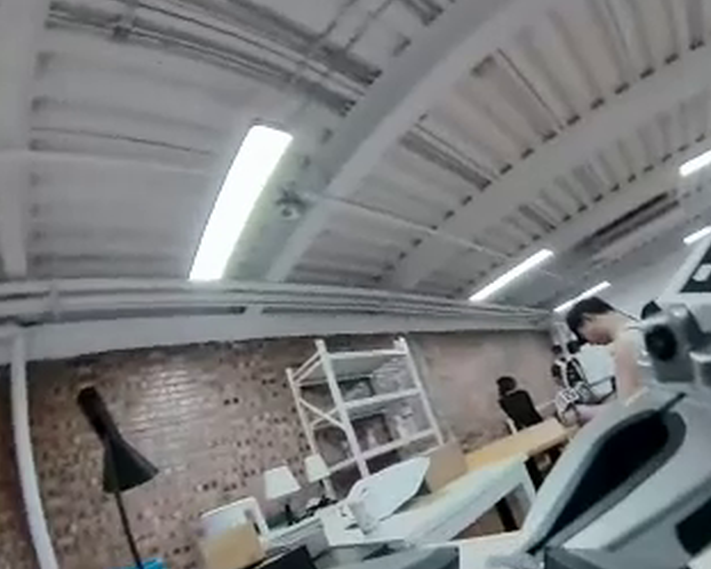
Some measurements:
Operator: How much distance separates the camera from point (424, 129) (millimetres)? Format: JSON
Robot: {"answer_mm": 2572}
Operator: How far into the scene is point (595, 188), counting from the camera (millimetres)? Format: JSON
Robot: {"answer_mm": 3452}
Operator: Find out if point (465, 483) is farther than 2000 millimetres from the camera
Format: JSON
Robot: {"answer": false}
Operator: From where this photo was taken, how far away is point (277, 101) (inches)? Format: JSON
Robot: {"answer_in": 84.4}
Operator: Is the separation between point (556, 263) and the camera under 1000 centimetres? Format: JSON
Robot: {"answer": true}
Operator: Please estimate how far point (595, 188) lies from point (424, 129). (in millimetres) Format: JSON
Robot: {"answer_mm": 2371}
